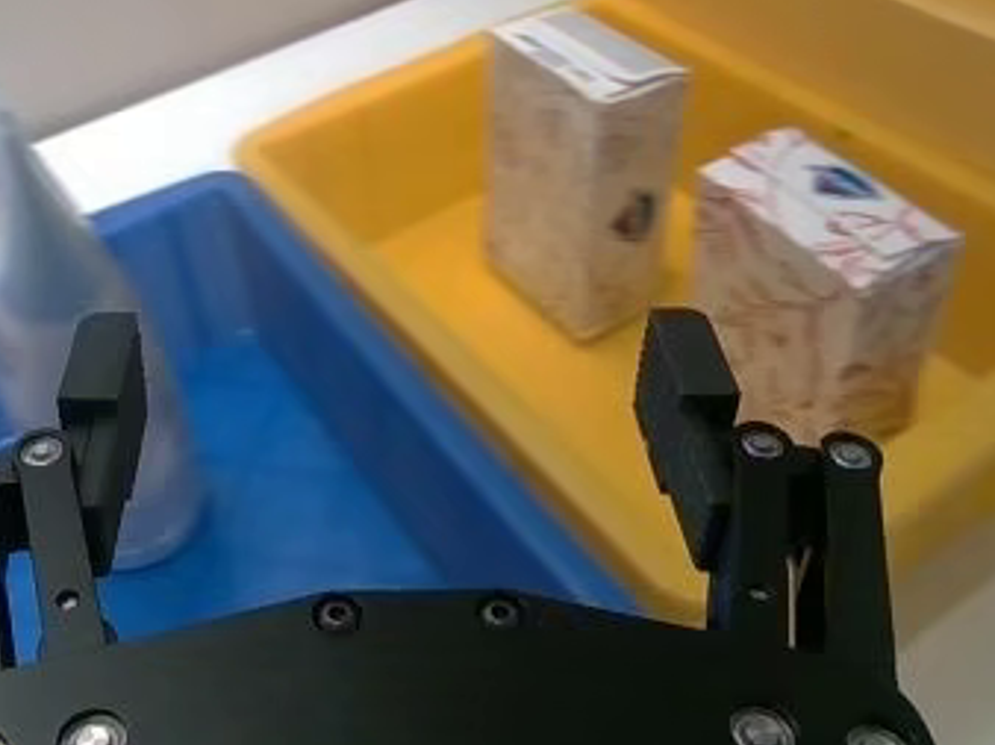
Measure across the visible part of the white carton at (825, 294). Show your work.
Physical span ~ 6.5 cm
Edge pixels: (696, 254), (935, 328)
Span in the image = sqrt((935 - 696)**2 + (328 - 254)**2) = 250 px
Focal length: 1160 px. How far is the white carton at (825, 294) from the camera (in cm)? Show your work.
Depth = focal length * physical span / span in the image = 1160 * 6.5 / 250 = 30.2 cm
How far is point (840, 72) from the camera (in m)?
0.384
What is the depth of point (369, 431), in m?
0.343
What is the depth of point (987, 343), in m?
0.361
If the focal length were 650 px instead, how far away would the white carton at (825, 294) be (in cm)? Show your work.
Depth = focal length * physical span / span in the image = 650 * 6.5 / 250 = 16.9 cm
